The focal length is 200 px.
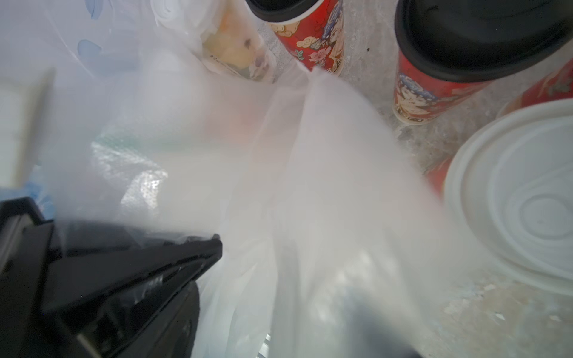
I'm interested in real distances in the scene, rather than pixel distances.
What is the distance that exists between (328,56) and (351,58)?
0.08 m

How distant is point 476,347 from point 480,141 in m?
0.27

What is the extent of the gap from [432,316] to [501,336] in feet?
0.21

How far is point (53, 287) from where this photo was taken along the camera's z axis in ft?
0.24

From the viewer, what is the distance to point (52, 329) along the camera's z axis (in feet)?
0.23

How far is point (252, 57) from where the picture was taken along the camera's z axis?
0.966 feet

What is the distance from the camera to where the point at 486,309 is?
0.23 metres

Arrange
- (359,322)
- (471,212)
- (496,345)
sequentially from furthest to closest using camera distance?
(496,345), (471,212), (359,322)

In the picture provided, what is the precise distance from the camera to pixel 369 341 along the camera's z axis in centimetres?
6.8

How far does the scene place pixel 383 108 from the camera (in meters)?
0.29

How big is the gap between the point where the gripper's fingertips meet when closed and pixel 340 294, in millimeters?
222

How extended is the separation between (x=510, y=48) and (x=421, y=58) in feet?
0.13

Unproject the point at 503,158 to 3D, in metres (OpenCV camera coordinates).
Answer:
(0.117, -0.010, 0.102)

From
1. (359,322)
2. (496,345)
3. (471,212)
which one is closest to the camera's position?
(359,322)

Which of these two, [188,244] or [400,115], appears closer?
[188,244]

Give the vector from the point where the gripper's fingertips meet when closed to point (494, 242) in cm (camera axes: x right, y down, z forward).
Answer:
(11.5, -2.0, 1.0)

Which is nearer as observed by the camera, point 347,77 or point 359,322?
point 359,322

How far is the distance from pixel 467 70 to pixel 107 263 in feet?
0.68

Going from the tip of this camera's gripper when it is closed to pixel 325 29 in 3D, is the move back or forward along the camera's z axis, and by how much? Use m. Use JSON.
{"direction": "forward", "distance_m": 0.107}

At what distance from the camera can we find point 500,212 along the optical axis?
0.10 meters

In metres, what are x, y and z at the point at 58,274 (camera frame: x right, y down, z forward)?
(-0.082, 0.034, 0.076)

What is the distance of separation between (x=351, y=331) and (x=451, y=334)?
0.28 meters

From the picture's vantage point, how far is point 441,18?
0.11m

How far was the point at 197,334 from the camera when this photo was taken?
0.31 m

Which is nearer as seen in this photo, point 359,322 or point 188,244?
point 359,322

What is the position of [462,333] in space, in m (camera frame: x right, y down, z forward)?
(0.230, 0.174, 0.244)

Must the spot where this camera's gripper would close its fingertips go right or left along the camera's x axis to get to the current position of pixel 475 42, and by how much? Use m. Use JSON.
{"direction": "right", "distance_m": 0.108}
